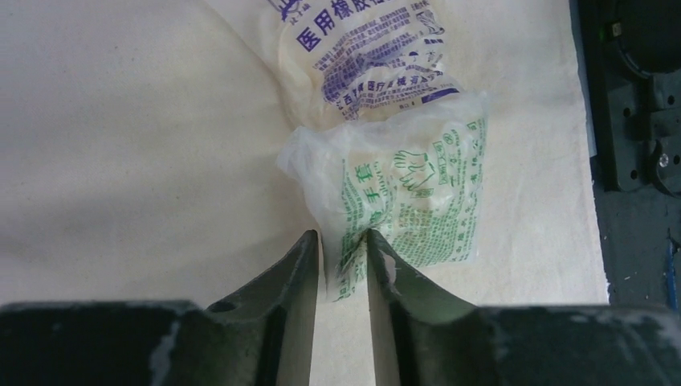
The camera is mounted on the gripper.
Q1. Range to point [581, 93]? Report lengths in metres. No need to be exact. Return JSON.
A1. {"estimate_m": 0.21}

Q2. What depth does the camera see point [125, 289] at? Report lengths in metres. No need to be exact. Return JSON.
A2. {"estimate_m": 0.15}

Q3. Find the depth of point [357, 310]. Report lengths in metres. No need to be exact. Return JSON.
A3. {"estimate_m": 0.18}

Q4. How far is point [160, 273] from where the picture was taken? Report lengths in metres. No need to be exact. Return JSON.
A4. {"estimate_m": 0.15}

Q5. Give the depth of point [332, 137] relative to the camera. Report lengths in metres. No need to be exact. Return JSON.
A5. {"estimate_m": 0.13}

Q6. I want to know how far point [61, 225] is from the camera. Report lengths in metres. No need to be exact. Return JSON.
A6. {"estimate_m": 0.14}

